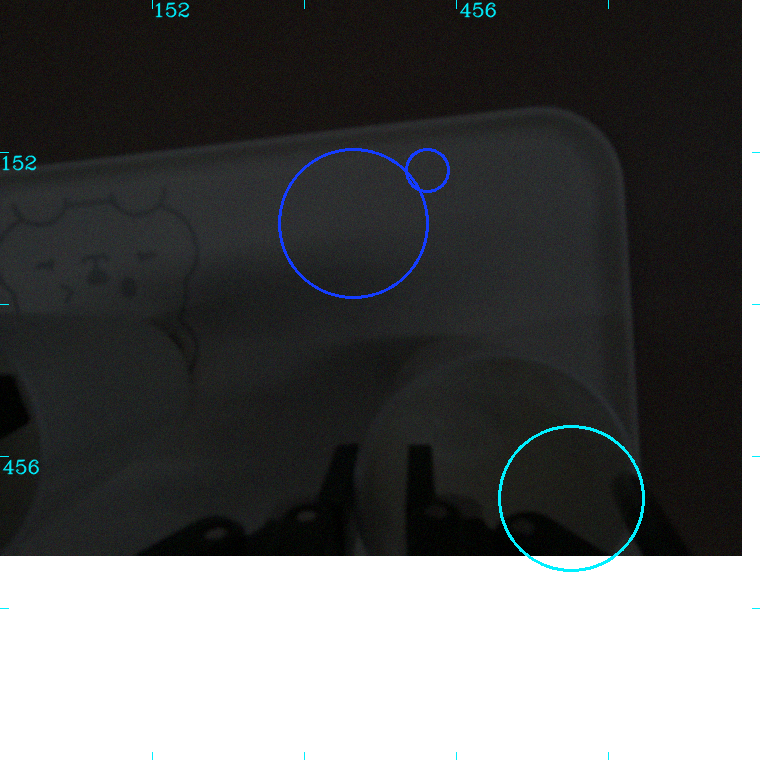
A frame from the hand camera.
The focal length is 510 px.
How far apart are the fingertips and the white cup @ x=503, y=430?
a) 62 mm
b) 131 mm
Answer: a
